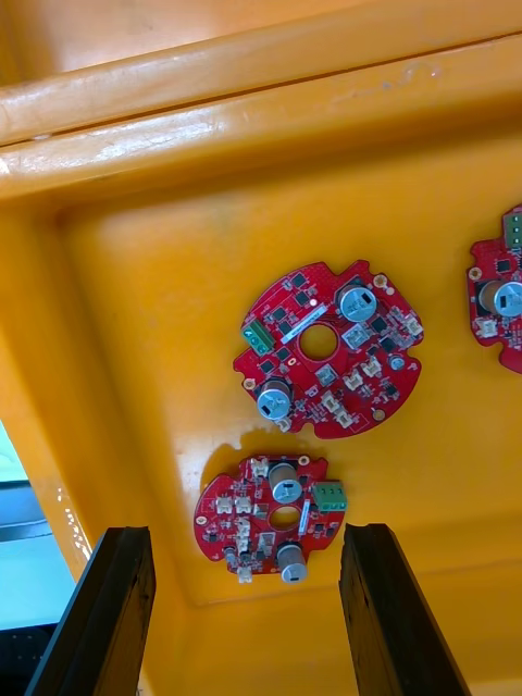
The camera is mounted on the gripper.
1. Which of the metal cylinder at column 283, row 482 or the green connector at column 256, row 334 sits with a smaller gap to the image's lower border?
The metal cylinder.
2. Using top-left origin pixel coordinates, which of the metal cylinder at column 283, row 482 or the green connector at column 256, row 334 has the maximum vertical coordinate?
The metal cylinder.
